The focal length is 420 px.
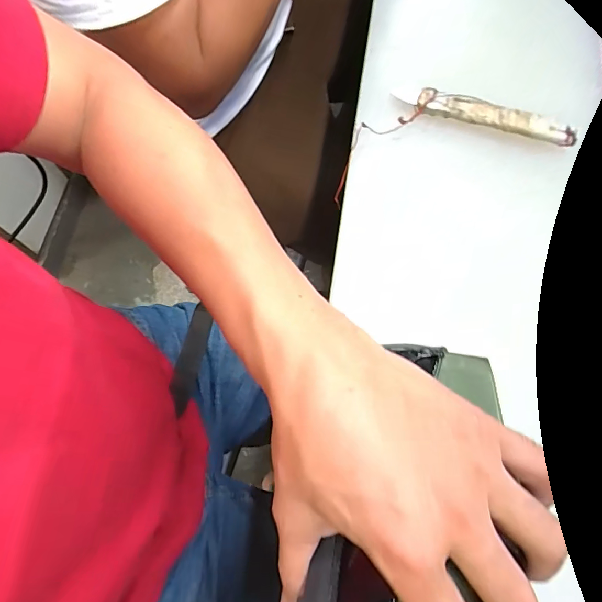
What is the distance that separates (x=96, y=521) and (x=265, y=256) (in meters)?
0.196

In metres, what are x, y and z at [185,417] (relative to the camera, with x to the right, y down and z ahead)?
(-0.115, 0.116, 0.413)

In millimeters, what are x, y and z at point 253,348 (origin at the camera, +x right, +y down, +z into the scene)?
(-24, 24, 215)

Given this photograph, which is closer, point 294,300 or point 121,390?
point 294,300

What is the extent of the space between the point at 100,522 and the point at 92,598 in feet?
0.131

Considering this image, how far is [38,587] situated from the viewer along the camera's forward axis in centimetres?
21.4

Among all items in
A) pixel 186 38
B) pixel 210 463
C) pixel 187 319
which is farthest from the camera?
pixel 187 319

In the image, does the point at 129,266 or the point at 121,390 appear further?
the point at 129,266

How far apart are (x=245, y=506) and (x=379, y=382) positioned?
0.360 metres

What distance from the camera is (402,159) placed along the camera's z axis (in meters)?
0.417

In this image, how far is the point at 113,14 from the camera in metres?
0.317

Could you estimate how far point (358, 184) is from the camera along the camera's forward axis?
451mm

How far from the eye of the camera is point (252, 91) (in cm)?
55.8

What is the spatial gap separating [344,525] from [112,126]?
0.812 feet

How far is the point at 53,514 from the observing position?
0.230 metres

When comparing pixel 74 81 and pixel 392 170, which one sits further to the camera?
pixel 392 170

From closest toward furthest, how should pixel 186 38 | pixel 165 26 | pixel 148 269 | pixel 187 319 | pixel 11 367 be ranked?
pixel 11 367, pixel 165 26, pixel 186 38, pixel 187 319, pixel 148 269

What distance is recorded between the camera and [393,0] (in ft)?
1.447

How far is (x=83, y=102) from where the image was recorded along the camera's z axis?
9.54 inches

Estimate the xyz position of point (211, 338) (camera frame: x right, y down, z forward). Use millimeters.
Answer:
(-104, 44, 486)

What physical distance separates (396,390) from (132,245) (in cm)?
110.9

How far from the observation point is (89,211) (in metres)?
1.172
